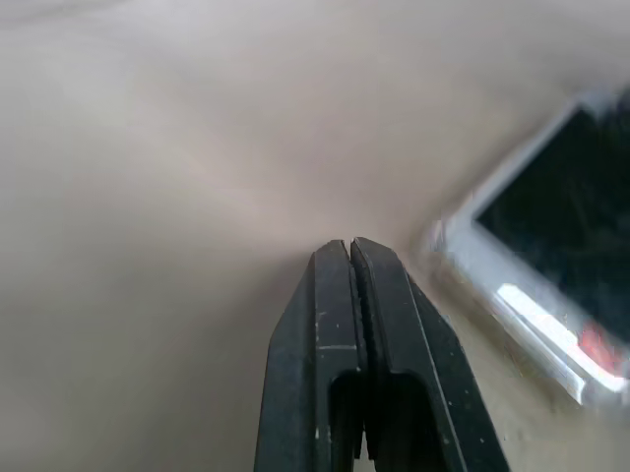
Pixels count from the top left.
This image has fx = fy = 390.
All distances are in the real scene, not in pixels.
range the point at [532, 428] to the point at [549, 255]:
4.4 centimeters.
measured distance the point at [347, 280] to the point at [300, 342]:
1.6 centimeters.
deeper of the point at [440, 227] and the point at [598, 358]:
The point at [440, 227].
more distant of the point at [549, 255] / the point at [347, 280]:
The point at [549, 255].
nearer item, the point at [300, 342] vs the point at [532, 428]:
The point at [300, 342].
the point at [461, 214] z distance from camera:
10.7 centimeters.
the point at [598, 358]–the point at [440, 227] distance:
4.8 centimeters.
